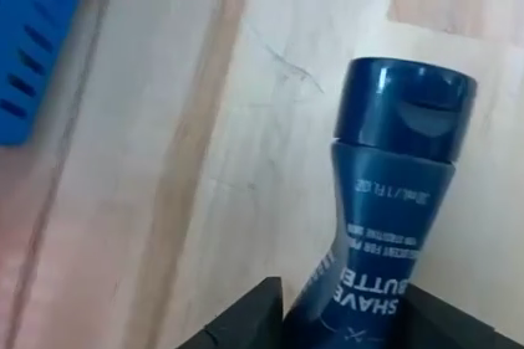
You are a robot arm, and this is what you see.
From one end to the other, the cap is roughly 3 cm.
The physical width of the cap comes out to 2 cm.
